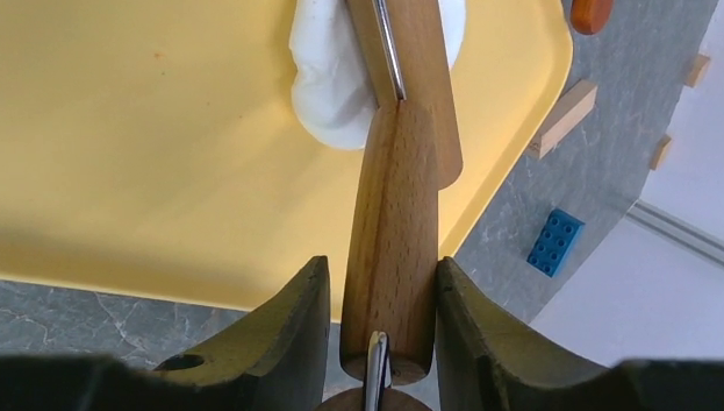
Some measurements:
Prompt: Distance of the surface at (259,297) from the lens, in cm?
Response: Approx. 24.4 centimeters

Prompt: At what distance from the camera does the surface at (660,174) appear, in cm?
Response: Approx. 75.6 centimeters

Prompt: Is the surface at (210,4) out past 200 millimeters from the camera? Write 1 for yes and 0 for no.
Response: 0

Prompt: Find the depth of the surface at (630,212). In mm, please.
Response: Approx. 795 millimeters

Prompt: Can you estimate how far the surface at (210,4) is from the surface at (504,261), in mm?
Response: Approx. 388 millimeters

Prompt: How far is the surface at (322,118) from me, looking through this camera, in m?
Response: Approx. 0.191 meters

